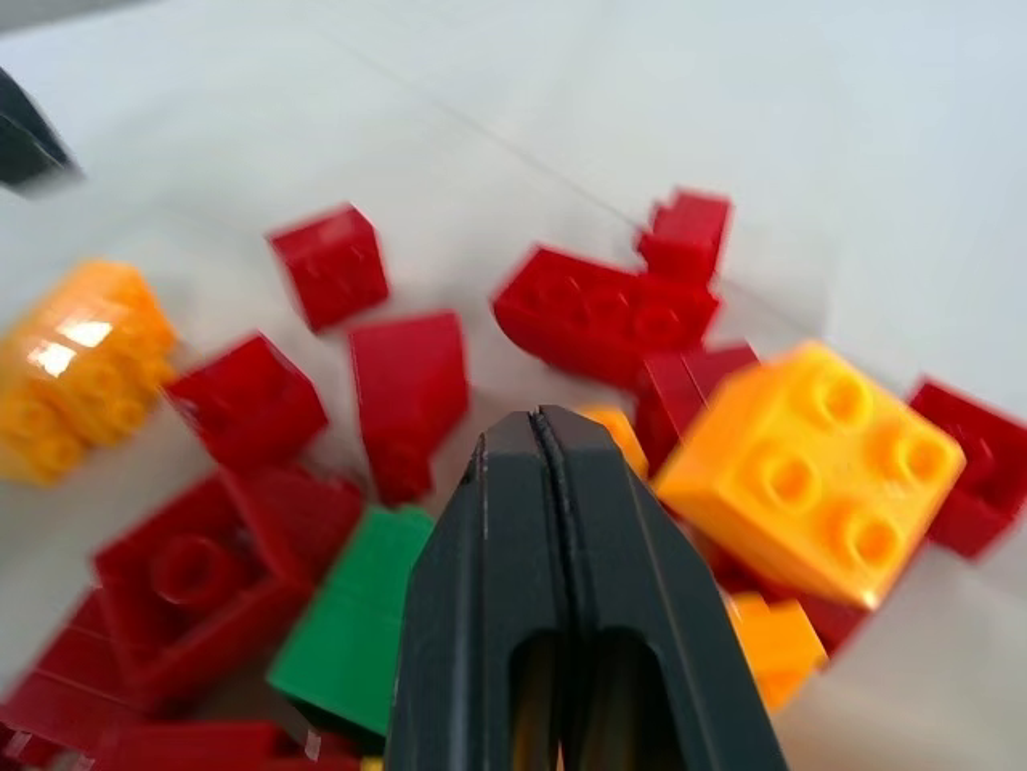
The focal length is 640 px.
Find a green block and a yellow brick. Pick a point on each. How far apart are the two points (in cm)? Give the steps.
Green block: pixel (337, 659), depth ≈ 10.9 cm
Yellow brick: pixel (807, 469), depth ≈ 11.0 cm
Gap in the image plane ≈ 8.8 cm
Depth gap = 11.0 - 10.9 = 0.1 cm
Straight-line distance = √(gap in the image plane² + depth gap²) = √(8.8² + 0.1²) = 8.8 cm
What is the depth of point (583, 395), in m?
0.182
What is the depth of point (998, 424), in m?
0.143
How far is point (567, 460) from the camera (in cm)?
7.3
